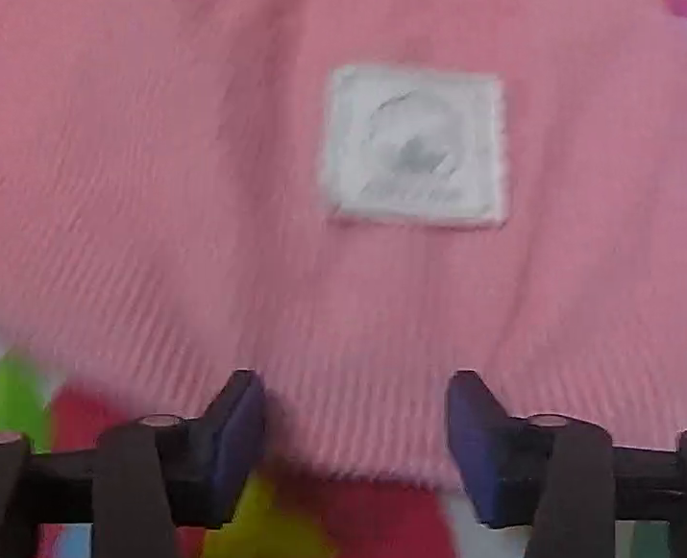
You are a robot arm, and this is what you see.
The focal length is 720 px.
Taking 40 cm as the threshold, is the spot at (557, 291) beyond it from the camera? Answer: No.
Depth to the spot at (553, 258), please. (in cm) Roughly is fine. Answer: 17
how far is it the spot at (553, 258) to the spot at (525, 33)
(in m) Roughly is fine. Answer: 0.07
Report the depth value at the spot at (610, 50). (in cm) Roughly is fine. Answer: 19
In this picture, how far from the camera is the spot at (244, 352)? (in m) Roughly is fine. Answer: 0.17
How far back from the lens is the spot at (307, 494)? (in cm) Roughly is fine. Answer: 15
